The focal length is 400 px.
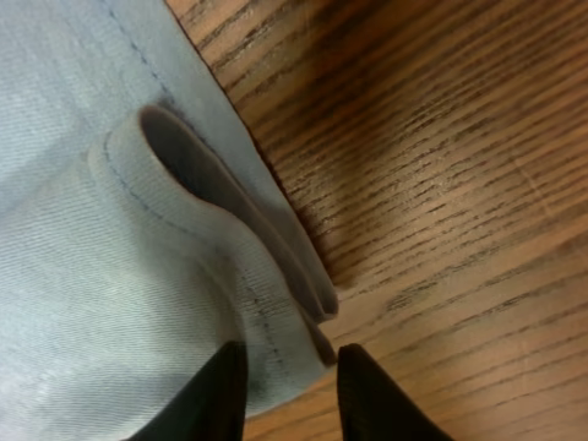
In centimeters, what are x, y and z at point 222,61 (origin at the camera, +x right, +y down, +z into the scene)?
(-1.4, -3.1, 7.7)

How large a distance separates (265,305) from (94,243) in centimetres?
4.3

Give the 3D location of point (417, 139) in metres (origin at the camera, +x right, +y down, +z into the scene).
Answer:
(0.026, -0.017, 0.083)

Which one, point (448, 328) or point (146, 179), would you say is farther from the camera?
point (448, 328)

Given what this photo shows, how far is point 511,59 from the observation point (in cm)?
7.4

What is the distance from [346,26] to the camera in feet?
0.237

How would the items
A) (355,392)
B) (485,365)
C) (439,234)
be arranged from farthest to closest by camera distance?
(485,365) → (439,234) → (355,392)

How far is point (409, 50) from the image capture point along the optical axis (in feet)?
0.243

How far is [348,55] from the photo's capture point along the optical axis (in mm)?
75

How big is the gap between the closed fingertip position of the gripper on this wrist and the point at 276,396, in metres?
0.021

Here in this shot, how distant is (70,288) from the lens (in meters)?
0.102

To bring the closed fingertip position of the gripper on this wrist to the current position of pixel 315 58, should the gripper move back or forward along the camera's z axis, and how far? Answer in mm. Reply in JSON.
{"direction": "back", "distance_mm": 19}

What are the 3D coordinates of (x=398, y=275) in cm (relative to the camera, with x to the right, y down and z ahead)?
(2.7, 1.4, 10.4)

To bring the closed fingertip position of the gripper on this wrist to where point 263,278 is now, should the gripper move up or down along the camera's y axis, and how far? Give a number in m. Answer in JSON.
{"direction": "up", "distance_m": 0.021}

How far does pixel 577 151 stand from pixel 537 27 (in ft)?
0.093

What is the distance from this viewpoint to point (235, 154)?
0.283 feet

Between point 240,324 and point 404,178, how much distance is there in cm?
5.3

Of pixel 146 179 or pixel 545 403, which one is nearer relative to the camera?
pixel 146 179

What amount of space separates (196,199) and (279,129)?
0.023 metres

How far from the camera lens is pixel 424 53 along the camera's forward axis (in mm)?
74

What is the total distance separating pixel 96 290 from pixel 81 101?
0.047 metres

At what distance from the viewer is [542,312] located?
108mm

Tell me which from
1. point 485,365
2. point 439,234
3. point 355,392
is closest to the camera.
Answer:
point 355,392

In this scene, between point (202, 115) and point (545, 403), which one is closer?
point (202, 115)

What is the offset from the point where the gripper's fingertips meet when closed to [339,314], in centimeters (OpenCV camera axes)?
(1.4, -0.8, 1.7)

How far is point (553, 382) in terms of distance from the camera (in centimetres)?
12.4

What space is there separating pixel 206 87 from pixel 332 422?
122 mm
